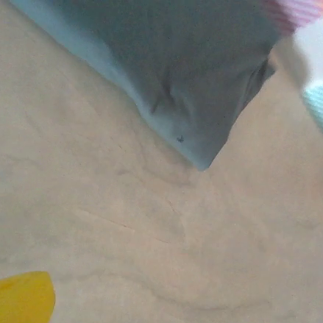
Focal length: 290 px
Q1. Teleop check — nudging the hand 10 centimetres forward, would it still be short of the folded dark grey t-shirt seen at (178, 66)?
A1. Yes.

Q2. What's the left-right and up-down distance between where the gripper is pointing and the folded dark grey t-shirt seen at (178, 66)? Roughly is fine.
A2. 2 centimetres left and 5 centimetres up.

